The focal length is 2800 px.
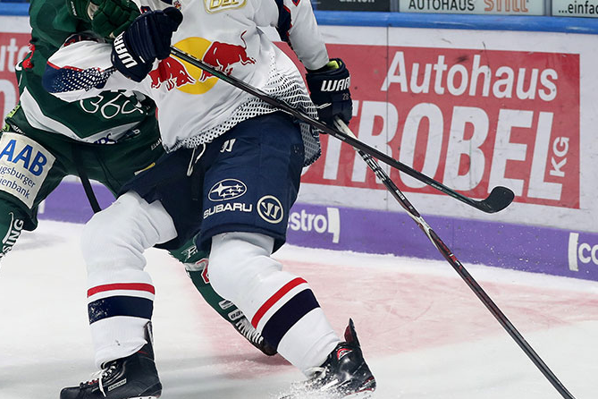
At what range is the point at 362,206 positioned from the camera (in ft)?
37.5

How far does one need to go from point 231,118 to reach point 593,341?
190cm

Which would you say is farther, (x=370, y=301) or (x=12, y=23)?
(x=12, y=23)

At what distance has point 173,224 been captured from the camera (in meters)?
7.19

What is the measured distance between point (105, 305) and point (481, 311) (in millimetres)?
2751

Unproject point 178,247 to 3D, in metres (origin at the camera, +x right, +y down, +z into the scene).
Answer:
(-0.32, 0.13, 7.46)

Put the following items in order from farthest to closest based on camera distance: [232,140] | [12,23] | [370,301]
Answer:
[12,23] > [370,301] > [232,140]

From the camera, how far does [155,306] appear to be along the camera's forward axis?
9.65 meters

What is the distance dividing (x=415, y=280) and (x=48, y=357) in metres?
2.23

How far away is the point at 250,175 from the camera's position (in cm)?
685

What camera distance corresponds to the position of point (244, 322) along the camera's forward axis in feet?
27.6

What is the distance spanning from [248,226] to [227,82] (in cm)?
53

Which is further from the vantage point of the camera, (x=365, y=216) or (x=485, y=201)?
(x=365, y=216)

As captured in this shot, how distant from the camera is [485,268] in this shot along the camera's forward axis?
419 inches

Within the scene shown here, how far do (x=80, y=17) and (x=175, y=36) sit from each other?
0.33 meters

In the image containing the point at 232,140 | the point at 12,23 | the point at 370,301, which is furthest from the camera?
the point at 12,23

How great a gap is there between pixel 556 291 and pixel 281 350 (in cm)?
334

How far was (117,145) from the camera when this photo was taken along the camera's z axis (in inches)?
320

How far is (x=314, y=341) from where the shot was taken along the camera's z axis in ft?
21.6

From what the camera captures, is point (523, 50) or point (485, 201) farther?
point (523, 50)

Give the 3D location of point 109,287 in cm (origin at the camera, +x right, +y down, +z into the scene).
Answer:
(-46, 22, 684)

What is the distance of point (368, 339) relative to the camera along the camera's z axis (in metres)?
8.73

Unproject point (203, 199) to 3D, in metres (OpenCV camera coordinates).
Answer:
(-0.24, 0.00, 7.03)
